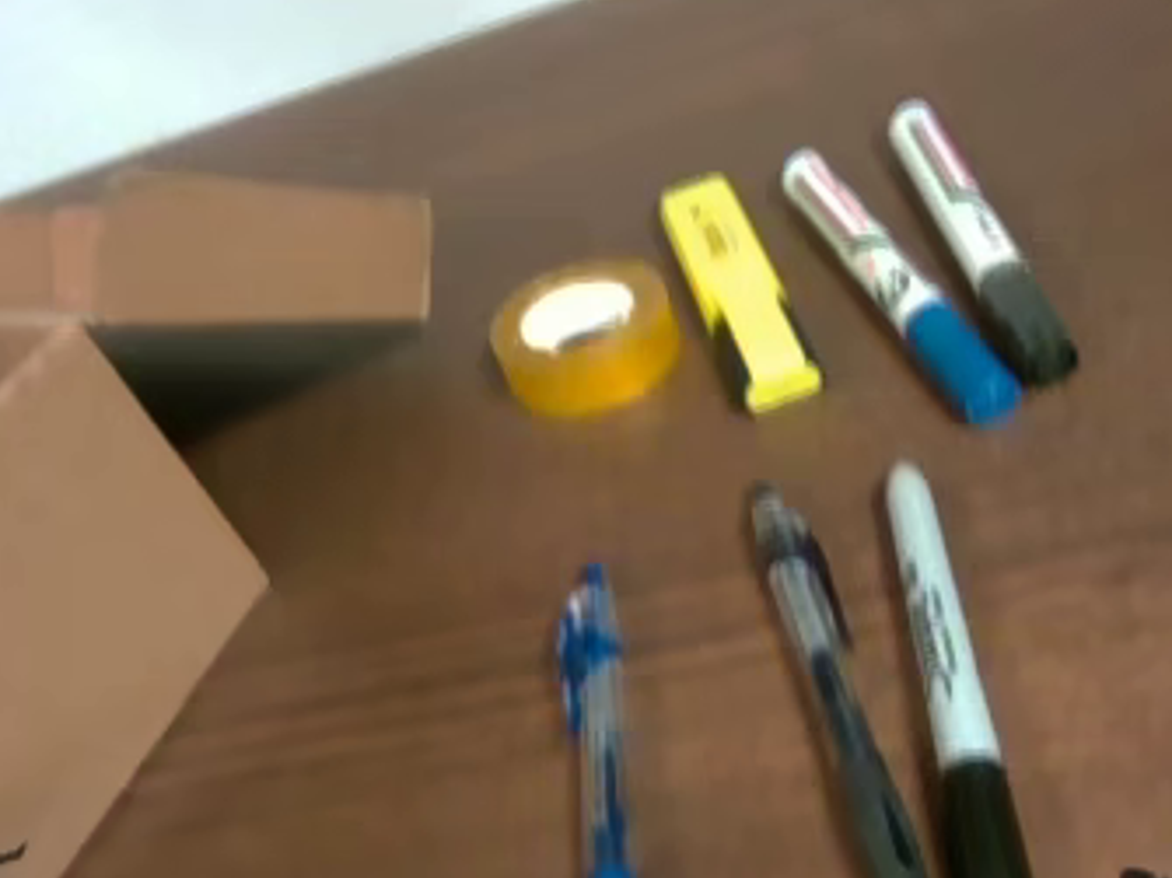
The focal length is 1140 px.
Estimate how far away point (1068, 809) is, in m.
0.222
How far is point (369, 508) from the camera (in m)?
0.350
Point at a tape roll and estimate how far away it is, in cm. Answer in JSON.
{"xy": [582, 334], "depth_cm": 35.9}
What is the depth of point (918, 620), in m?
0.253
